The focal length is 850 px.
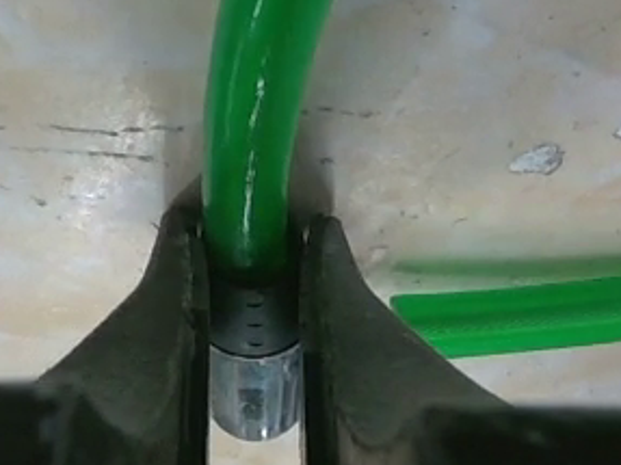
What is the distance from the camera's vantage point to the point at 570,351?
20.2cm

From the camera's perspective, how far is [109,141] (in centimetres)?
13.0

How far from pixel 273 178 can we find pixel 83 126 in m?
0.03

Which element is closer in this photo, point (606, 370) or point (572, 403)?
point (572, 403)

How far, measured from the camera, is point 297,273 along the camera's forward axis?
4.45 inches

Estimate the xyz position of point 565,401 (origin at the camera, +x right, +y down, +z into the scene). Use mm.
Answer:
(10, 7, 35)

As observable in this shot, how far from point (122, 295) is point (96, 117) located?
0.169 feet

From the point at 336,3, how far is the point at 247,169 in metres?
0.03

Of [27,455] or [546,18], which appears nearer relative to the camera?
[27,455]

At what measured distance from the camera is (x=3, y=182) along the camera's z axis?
13.6 centimetres

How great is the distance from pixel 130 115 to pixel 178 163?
1.3 cm

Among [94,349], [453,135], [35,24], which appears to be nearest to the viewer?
[94,349]

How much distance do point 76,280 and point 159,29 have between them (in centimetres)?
6.6

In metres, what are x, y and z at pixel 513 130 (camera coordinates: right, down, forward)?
(0.032, -0.017, 0.137)

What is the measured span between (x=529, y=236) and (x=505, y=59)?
0.05 m

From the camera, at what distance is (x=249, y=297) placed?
139 mm

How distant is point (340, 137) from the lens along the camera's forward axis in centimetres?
13.4

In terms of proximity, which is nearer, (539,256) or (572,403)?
(572,403)

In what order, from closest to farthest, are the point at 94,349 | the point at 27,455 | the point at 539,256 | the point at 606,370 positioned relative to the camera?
the point at 27,455 < the point at 94,349 < the point at 539,256 < the point at 606,370

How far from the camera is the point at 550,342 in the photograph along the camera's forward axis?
0.583 feet

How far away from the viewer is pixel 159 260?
0.382 ft

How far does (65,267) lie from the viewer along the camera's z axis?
0.16 metres

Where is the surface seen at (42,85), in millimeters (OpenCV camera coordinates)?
(-39, -21, 119)
